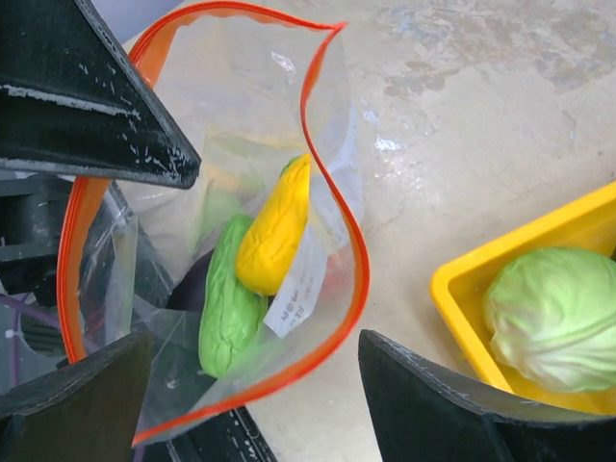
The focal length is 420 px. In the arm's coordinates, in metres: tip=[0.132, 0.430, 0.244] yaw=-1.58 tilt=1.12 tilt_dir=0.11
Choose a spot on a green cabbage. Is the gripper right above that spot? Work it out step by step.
Green cabbage: at (574, 318)
Where the gripper would land: (314, 372)
Offset right in the picture ≈ 0.170 m
Offset up in the picture ≈ 0.023 m
Picture right, in the arm's axes = (cos(yaw), sin(yaw)) = (cos(-1.58), sin(-1.58)) = (-0.009, -1.000)
Picture up, in the arm's axes = (-sin(yaw), cos(yaw)) = (1.000, -0.009)
Move = offset right × picture right + offset up × picture up = 0.170 × (-0.009, -1.000) + 0.023 × (1.000, -0.009) = (0.021, -0.170) m
Target = tip + move = (0.132, 0.430) + (0.021, -0.170) = (0.153, 0.260) m
Length of the move = √(0.021² + (-0.170)²) = 0.171 m
Lined up (within 0.02 m)? 0.171 ≥ 0.02, so no
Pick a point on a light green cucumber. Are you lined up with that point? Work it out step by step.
Light green cucumber: at (228, 308)
Where the gripper would land: (314, 372)
Offset right in the picture ≈ -0.040 m
Offset up in the picture ≈ 0.034 m
Picture right, in the arm's axes = (cos(yaw), sin(yaw)) = (cos(-1.58), sin(-1.58)) = (-0.009, -1.000)
Picture up, in the arm's axes = (-sin(yaw), cos(yaw)) = (1.000, -0.009)
Move = offset right × picture right + offset up × picture up = -0.040 × (-0.009, -1.000) + 0.034 × (1.000, -0.009) = (0.034, 0.040) m
Target = tip + move = (0.132, 0.430) + (0.034, 0.040) = (0.166, 0.470) m
Length of the move = √(0.034² + 0.040²) = 0.052 m
Lined up (within 0.02 m)? 0.052 ≥ 0.02, so no
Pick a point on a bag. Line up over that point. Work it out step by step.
Bag: at (246, 125)
Where the gripper would land: (314, 372)
Offset right in the picture ≈ -0.056 m
Offset up in the picture ≈ 0.253 m
Picture right, in the arm's axes = (cos(yaw), sin(yaw)) = (cos(-1.58), sin(-1.58)) = (-0.009, -1.000)
Picture up, in the arm's axes = (-sin(yaw), cos(yaw)) = (1.000, -0.009)
Move = offset right × picture right + offset up × picture up = -0.056 × (-0.009, -1.000) + 0.253 × (1.000, -0.009) = (0.254, 0.054) m
Target = tip + move = (0.132, 0.430) + (0.254, 0.054) = (0.386, 0.484) m
Length of the move = √(0.254² + 0.054²) = 0.260 m
Lined up to begin with (within 0.02 m)? 0.260 ≥ 0.02, so no
